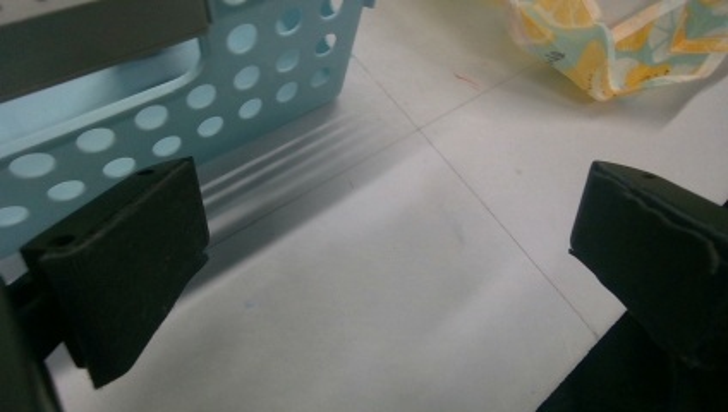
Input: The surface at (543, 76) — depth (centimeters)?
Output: 19.5
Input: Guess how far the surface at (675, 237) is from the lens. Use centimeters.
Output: 6.2
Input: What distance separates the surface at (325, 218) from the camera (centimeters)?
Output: 14.1
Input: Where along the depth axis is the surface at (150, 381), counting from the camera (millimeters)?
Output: 110
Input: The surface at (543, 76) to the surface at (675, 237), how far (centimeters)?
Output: 15.8
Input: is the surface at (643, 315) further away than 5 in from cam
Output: no
